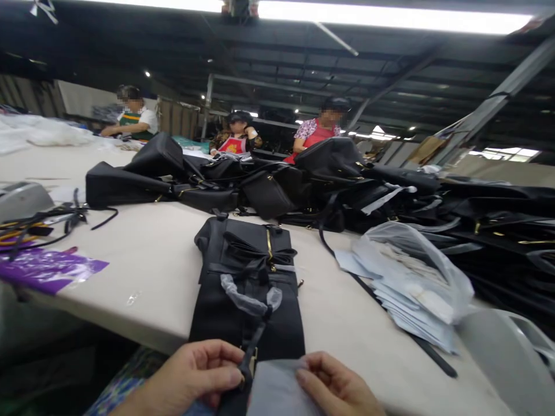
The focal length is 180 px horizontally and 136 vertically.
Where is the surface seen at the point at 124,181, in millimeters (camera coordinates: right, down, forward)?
(-517, -118, 519)

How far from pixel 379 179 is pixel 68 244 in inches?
38.94

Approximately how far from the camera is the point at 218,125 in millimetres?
3039

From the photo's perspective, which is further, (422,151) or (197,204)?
(422,151)

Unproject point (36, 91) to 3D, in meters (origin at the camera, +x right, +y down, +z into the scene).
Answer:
(-3.625, -2.365, 2.002)

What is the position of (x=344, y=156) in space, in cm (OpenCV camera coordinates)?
(24.0, -26.0, 75.8)

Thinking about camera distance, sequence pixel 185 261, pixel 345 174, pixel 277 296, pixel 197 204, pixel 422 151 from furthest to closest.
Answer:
pixel 422 151 → pixel 345 174 → pixel 197 204 → pixel 185 261 → pixel 277 296

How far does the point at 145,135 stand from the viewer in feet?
5.419

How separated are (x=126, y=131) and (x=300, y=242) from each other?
2085mm

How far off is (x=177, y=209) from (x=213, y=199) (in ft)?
0.463

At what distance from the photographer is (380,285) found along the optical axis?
21.07 inches

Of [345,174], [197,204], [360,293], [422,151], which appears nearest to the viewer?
[360,293]

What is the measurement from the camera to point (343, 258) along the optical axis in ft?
2.049

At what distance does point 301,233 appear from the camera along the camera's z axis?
70.5cm

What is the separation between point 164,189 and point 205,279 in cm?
50.2

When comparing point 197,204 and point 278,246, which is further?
point 197,204

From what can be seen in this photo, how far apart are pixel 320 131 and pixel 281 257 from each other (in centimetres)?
162.4

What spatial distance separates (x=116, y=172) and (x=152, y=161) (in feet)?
0.539

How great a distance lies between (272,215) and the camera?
2.194 feet

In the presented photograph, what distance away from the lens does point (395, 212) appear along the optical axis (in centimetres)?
74.7

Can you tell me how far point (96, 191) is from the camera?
18.42 inches

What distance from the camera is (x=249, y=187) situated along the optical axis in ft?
2.481

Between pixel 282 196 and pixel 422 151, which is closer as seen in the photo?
pixel 282 196
